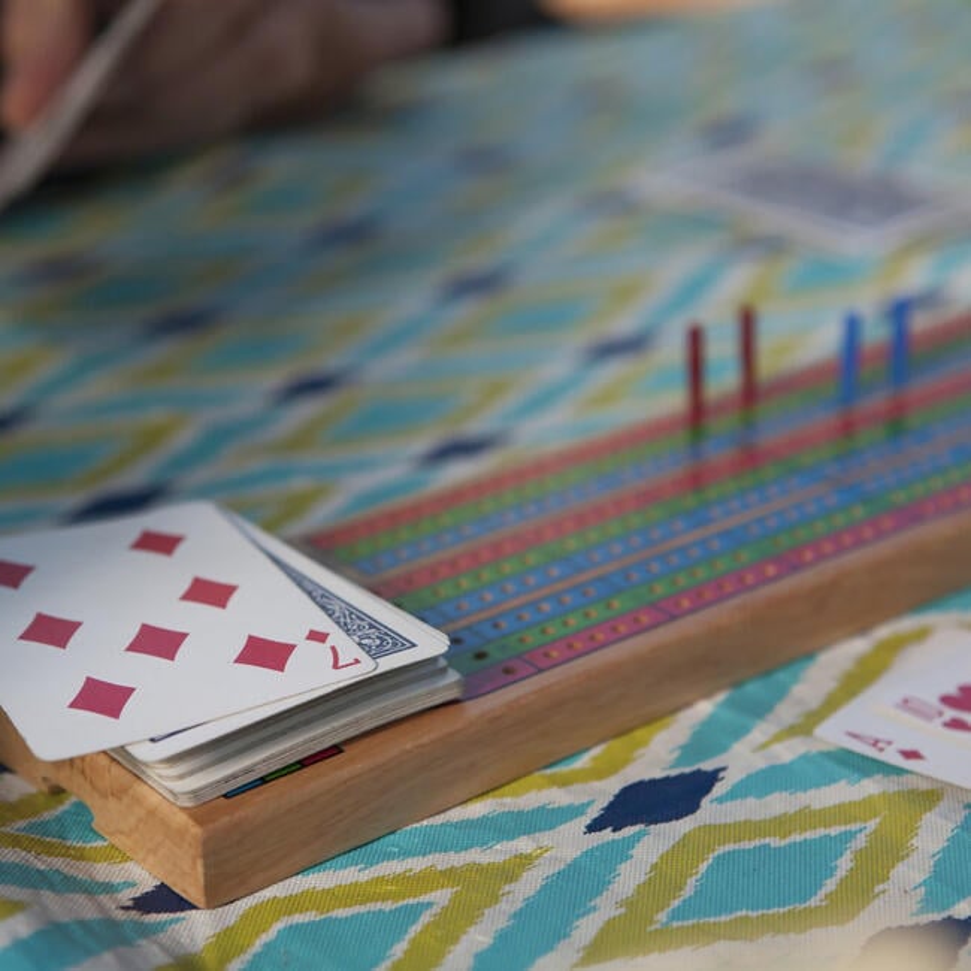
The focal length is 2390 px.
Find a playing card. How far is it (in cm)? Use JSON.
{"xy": [301, 734], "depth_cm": 38.8}
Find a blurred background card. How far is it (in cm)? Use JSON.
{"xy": [810, 199], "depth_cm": 71.6}
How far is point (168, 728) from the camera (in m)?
0.379
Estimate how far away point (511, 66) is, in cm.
96.0
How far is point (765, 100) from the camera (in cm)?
85.2
